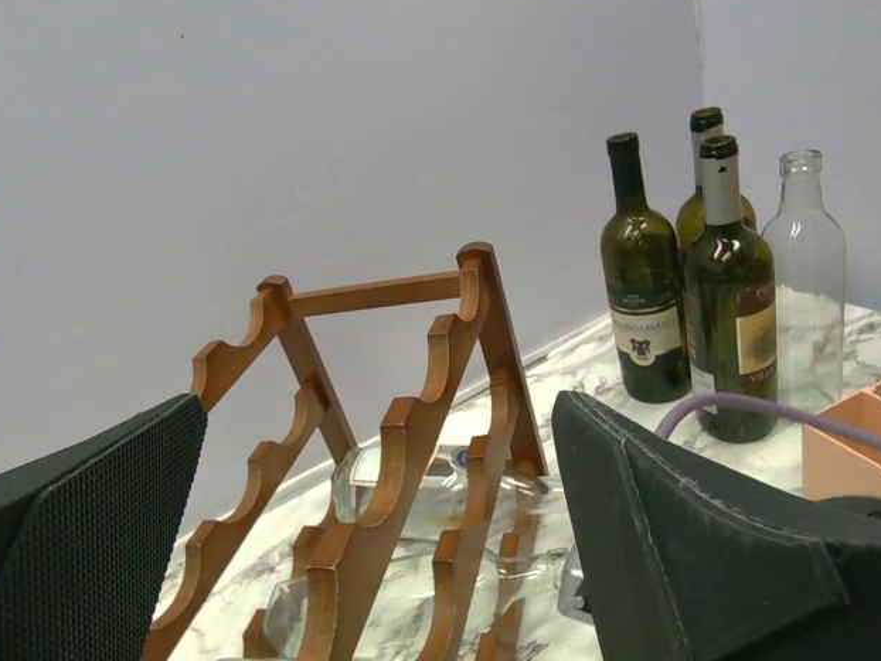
Query: Is the rack near column 340, row 551 on the left or right of the gripper as seen in the photo?
Result: left
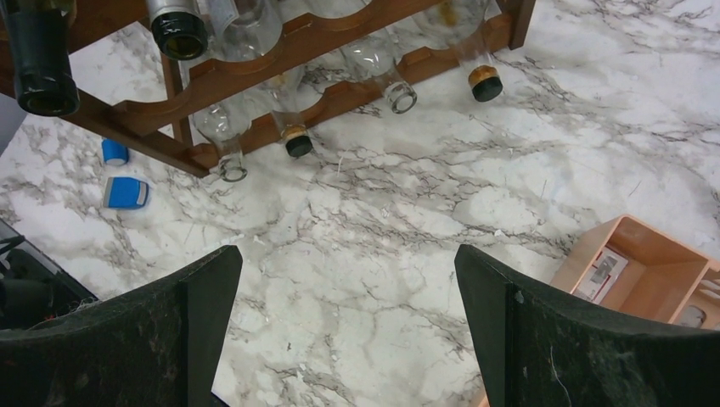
Query: Is the rack near column 126, row 122 on the left or right of the gripper as seen in the photo?
Result: left
